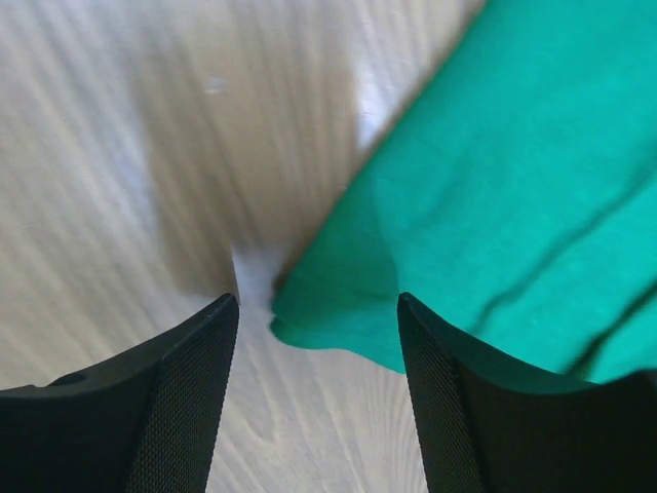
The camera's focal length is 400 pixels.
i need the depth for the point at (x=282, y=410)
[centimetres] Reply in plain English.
The point at (x=282, y=410) lies at roughly 18.9 cm from the camera.
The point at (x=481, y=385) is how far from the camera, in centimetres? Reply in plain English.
The estimated depth of the point at (x=481, y=385) from the camera is 6.7 cm.
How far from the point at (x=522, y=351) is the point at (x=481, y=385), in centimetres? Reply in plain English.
A string stretched from the point at (x=481, y=385) to the point at (x=522, y=351) would measure 15.0 cm.
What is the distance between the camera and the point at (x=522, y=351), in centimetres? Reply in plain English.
The estimated depth of the point at (x=522, y=351) from the camera is 19.7 cm.
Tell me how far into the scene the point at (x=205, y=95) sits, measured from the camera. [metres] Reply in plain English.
The camera is separated from the point at (x=205, y=95) by 0.118 m.
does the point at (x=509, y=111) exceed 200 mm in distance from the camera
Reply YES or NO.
NO
